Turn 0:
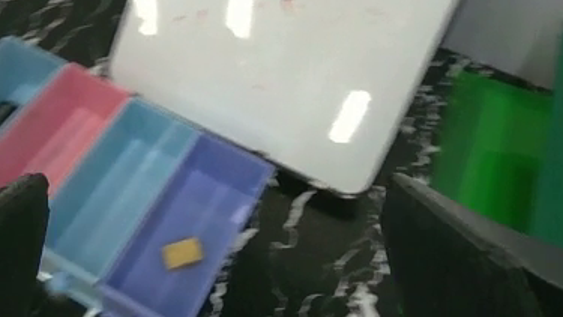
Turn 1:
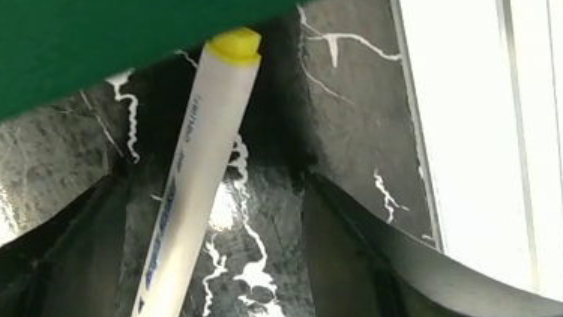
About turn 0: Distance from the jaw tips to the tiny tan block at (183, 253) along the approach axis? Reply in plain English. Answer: The along-axis distance from the fingertips to the tiny tan block at (183, 253) works out to 16.0 centimetres.
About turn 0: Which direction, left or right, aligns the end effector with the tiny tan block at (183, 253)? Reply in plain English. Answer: With the gripper as reference, the tiny tan block at (183, 253) sits to the left.
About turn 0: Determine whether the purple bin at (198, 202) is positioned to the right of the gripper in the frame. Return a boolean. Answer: False
